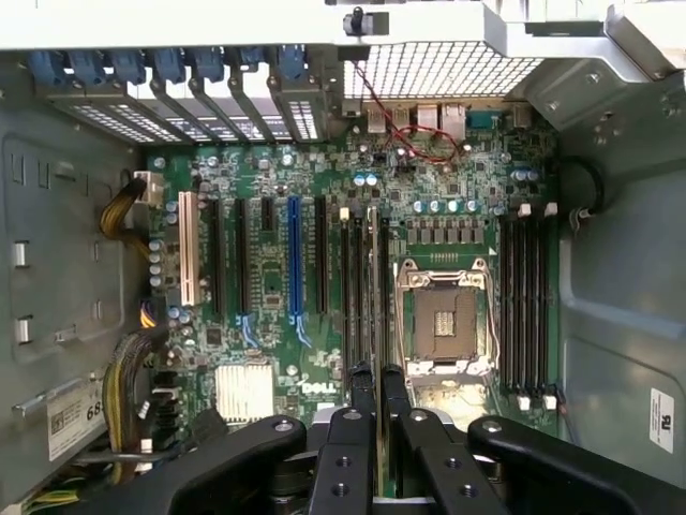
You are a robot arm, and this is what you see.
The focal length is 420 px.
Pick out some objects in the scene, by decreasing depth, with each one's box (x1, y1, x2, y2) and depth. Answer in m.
green computer motherboard: [148, 112, 558, 435], 0.330 m
thin red wire: [354, 62, 463, 164], 0.319 m
black and yellow cable bundle: [100, 178, 149, 258], 0.261 m
black and yellow cable bundle: [103, 326, 166, 484], 0.254 m

